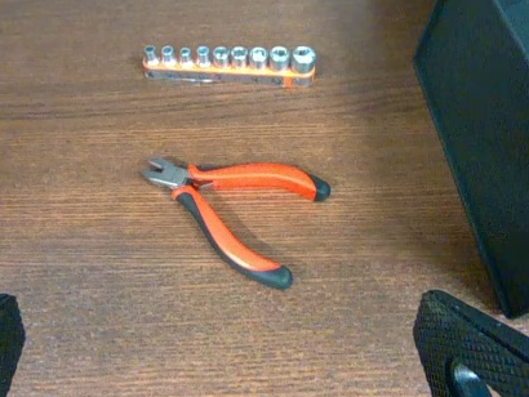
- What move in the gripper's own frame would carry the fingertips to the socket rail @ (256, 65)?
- I'd say 2.3 cm right, 0.9 cm up and 21.6 cm forward.
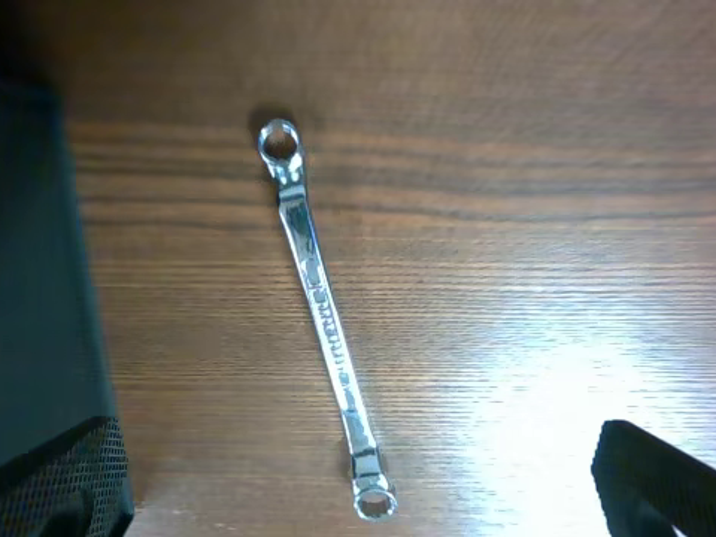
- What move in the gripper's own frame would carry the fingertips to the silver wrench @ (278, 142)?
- I'd say 2.9 cm left, 4.0 cm up and 10.3 cm forward.
